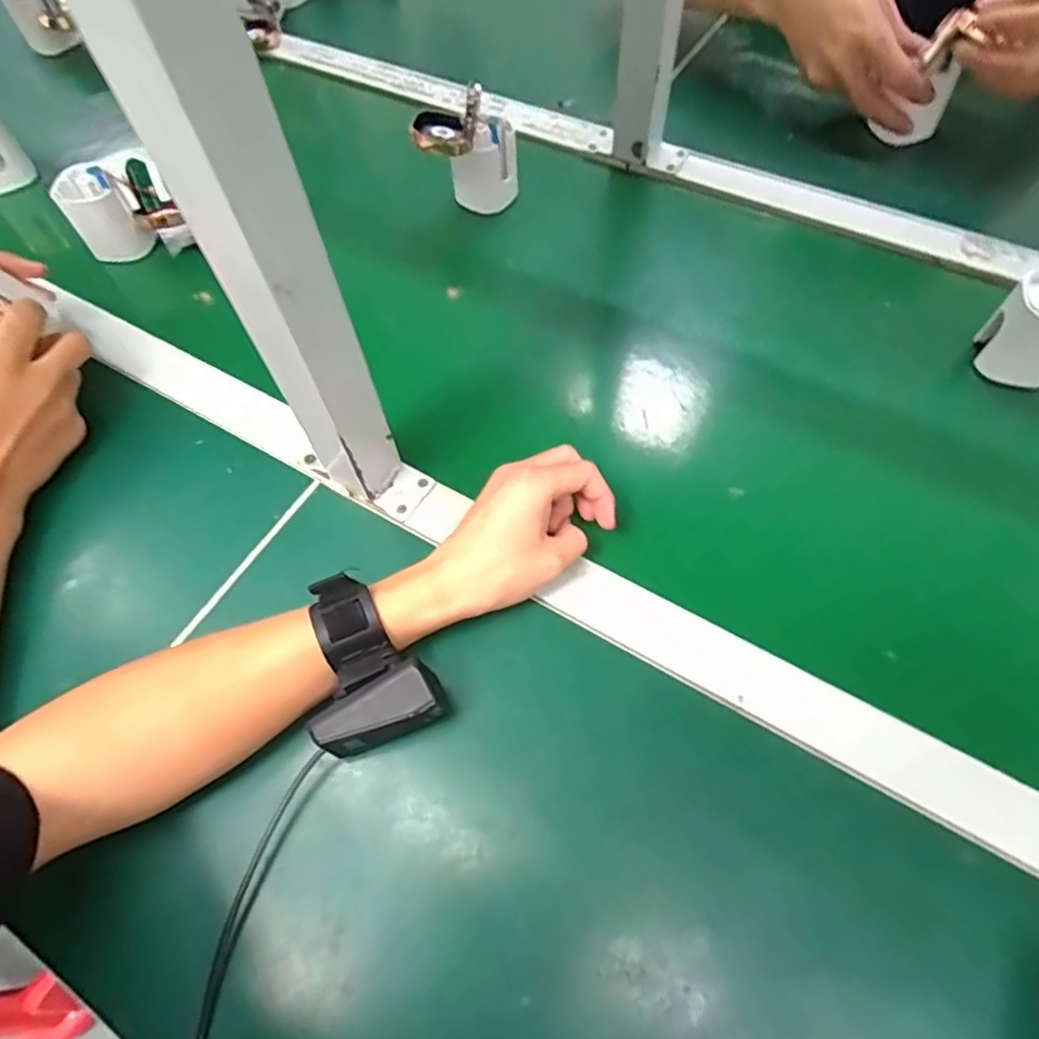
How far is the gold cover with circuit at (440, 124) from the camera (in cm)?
53.2
